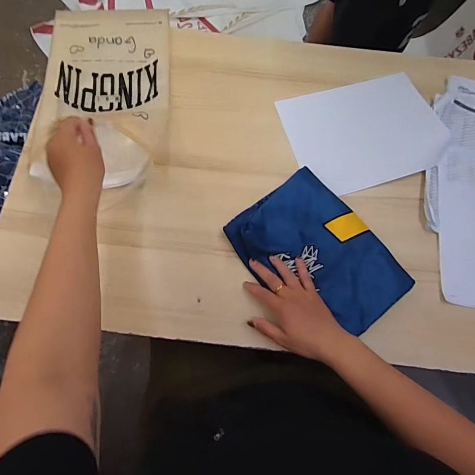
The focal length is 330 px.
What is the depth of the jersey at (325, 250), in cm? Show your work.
Opposite edges: (261, 198), (376, 321)
Actual size: about 25.9 cm
Size in the image = sqrt((376 - 261)^2 + (321 - 198)^2) = 168 px
Depth = focal length * actual size / size in the image = 330 * 25.9 / 168 = 50.9 cm
